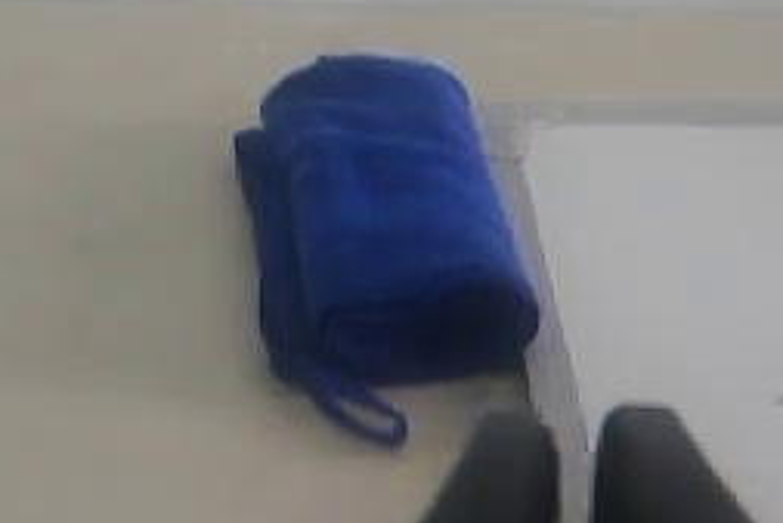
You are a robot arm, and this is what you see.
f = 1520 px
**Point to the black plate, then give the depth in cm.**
No black plate in this image

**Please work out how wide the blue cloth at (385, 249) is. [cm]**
8.2

